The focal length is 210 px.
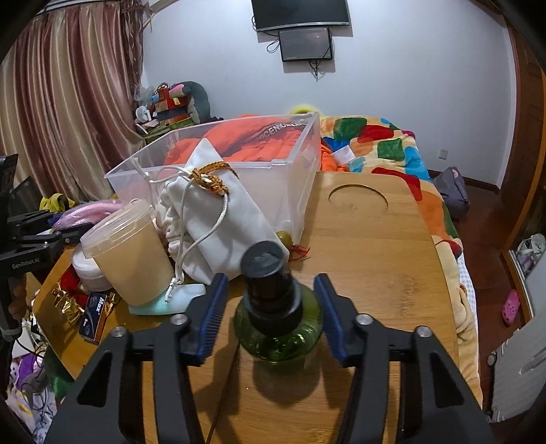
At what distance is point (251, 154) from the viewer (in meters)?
0.29

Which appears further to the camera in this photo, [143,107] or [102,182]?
[143,107]

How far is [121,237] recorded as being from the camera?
0.11 metres

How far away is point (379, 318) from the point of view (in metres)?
0.12

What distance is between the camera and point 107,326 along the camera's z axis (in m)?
0.13

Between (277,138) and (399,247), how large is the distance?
0.20 meters

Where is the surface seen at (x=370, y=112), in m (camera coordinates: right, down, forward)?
(0.823, -0.926, 1.383)

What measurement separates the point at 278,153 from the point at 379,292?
220 millimetres

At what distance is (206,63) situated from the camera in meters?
1.43

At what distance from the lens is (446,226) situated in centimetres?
35.9

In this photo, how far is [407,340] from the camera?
0.06m

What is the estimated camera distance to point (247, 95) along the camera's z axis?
5.161 ft

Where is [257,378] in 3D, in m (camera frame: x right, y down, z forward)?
(-0.007, 0.090, 0.102)

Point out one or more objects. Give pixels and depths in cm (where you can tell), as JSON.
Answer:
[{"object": "black cap", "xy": [278, 303], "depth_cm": 7.8}, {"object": "small blue box", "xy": [93, 315]}, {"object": "lidded beige tub", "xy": [127, 252], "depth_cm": 11.5}, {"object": "table", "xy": [375, 256], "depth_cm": 15.8}, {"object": "white drawstring pouch", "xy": [218, 218], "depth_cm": 12.9}]

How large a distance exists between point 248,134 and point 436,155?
6.419 feet

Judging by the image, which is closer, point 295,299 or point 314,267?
point 295,299

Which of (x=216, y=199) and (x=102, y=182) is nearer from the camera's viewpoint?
(x=216, y=199)

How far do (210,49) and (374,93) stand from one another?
4.771ft
